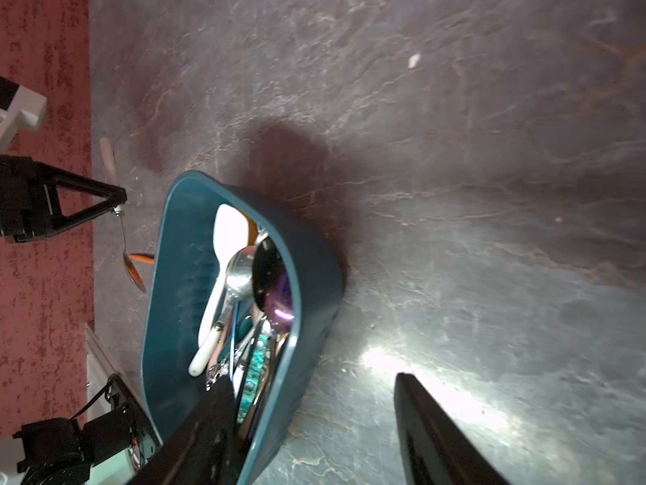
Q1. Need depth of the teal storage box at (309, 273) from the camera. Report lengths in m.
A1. 0.154

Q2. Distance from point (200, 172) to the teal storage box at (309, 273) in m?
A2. 0.106

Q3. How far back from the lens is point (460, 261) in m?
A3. 0.157

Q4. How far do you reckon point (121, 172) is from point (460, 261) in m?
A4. 0.530

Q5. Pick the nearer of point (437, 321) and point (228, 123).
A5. point (437, 321)

